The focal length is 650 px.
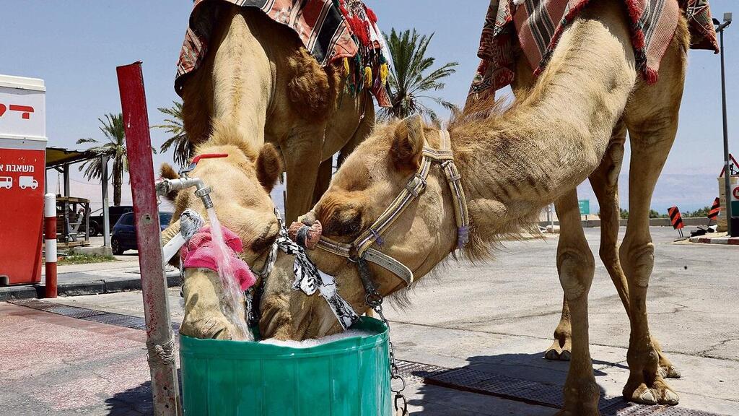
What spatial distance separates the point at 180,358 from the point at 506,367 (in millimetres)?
2823

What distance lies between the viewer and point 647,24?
11.2 ft

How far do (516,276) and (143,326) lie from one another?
249 inches

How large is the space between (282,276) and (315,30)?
355 cm

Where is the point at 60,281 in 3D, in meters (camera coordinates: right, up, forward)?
(-5.02, -1.19, 10.58)

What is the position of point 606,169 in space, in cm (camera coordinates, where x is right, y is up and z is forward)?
(185, 30, 509)

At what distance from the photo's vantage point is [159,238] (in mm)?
2246

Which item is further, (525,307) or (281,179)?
(525,307)

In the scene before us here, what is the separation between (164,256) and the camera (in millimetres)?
2396

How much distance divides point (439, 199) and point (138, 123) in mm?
1104

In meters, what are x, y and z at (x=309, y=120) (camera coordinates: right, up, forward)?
(-0.50, 0.72, 5.40)

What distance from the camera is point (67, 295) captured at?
966 cm

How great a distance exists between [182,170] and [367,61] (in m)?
3.66

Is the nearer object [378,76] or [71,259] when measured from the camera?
[378,76]

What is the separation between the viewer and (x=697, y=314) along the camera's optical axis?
6391mm

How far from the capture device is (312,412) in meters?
2.19

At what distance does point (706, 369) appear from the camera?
4.36 metres

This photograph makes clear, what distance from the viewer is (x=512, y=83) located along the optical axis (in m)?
4.54

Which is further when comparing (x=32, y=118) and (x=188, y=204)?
(x=32, y=118)

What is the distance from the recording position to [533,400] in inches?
149

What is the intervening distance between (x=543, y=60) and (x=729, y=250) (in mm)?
16100

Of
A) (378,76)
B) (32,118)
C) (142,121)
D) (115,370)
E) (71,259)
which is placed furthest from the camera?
(71,259)

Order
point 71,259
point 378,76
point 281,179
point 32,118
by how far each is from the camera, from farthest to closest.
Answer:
point 71,259 → point 32,118 → point 378,76 → point 281,179
